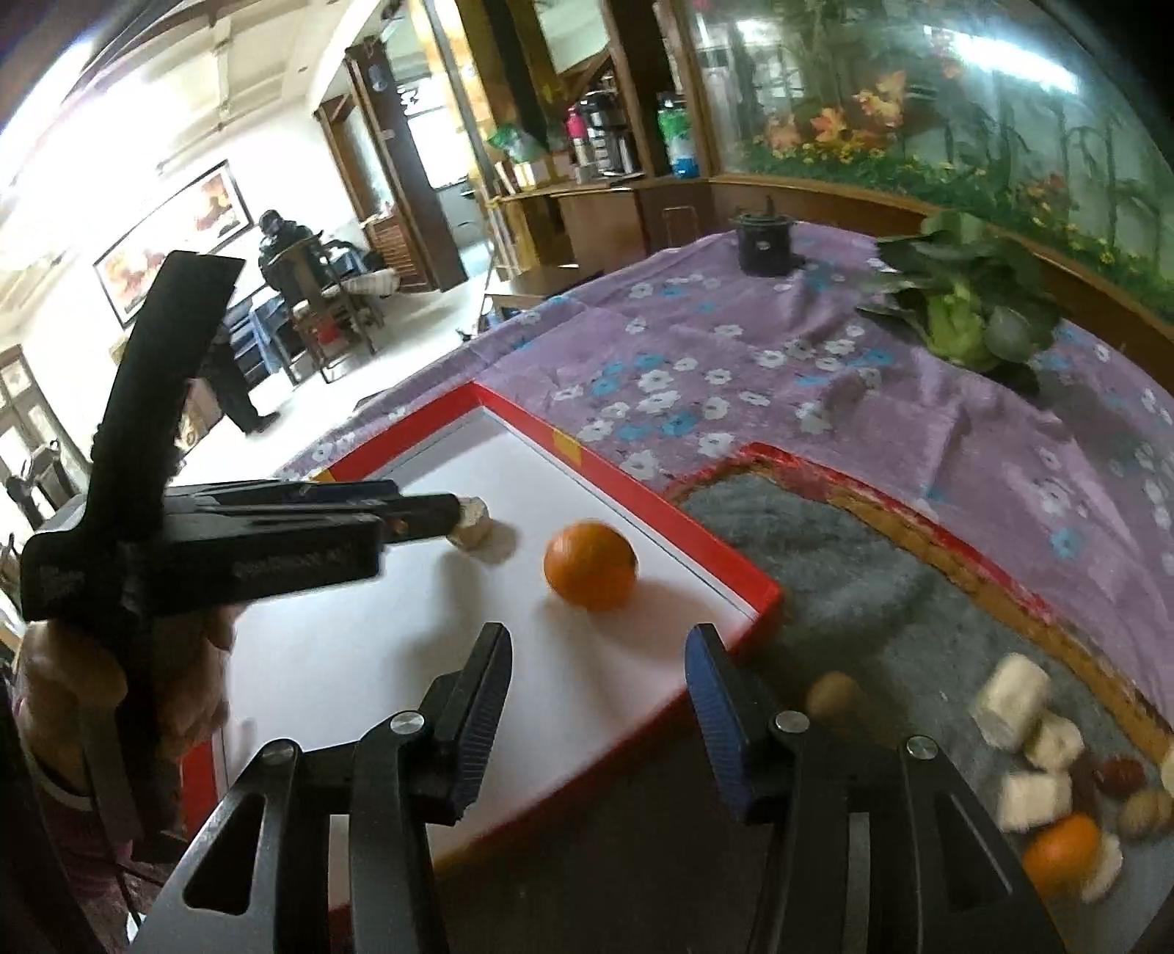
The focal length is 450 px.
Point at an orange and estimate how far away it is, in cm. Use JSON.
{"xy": [588, 564], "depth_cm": 16.5}
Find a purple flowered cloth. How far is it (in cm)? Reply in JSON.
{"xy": [670, 362], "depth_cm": 31.2}
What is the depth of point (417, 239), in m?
2.985
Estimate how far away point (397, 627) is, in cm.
19.7
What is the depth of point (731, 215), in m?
1.140
